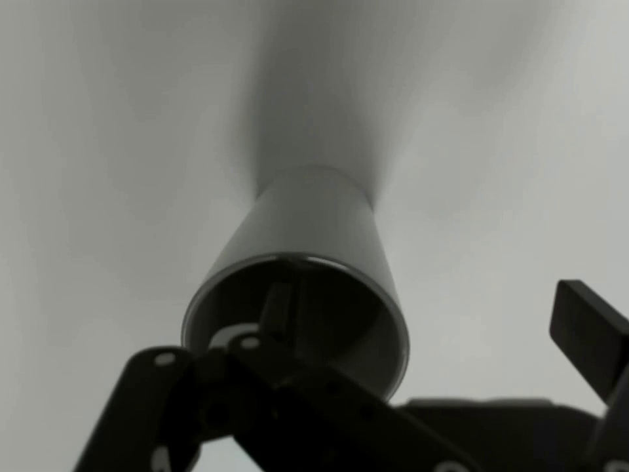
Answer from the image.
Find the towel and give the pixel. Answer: no towel in this image
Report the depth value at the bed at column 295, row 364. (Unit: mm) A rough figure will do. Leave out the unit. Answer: can't see any bed
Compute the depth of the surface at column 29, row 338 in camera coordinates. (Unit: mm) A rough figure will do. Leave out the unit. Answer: 346
